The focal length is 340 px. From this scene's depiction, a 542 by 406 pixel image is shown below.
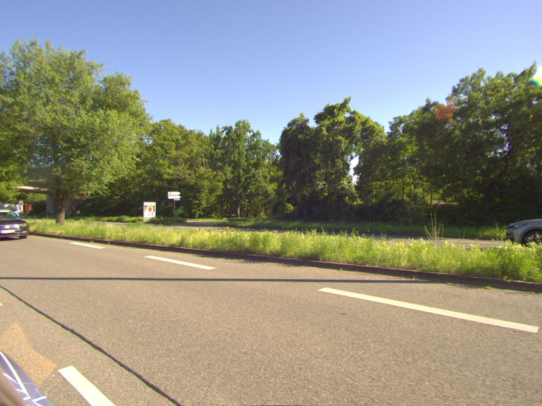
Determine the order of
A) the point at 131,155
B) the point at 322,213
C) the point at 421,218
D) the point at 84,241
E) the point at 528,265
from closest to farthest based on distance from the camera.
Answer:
the point at 528,265 < the point at 84,241 < the point at 131,155 < the point at 421,218 < the point at 322,213

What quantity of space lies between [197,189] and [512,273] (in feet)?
135

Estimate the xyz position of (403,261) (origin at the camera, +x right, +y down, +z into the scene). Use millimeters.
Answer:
(2889, 1241, 7287)

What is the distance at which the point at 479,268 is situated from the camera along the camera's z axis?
6364mm

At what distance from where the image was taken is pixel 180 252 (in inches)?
413

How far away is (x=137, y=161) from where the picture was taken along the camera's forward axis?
19.1 metres

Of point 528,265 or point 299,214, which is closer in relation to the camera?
point 528,265

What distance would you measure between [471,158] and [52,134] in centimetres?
2498

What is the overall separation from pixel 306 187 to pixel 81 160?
1976 cm

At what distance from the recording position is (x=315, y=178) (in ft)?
111

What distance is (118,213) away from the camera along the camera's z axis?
5741cm

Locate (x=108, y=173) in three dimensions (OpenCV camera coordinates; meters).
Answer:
(-8.35, -1.47, 17.64)

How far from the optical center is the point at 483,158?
21.0 meters

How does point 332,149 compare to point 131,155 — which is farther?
point 332,149

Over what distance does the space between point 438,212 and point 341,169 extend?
894 centimetres

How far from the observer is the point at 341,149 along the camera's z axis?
2884 centimetres

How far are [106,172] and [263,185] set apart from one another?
35.9 m

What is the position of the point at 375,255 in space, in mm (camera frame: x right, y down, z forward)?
(2620, 1290, 8376)

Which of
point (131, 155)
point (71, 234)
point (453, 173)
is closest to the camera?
point (71, 234)

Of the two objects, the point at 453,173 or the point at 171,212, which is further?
the point at 171,212

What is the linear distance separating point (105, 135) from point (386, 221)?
21.8 metres

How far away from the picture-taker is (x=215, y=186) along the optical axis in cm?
4680

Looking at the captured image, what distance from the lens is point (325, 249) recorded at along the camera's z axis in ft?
26.6
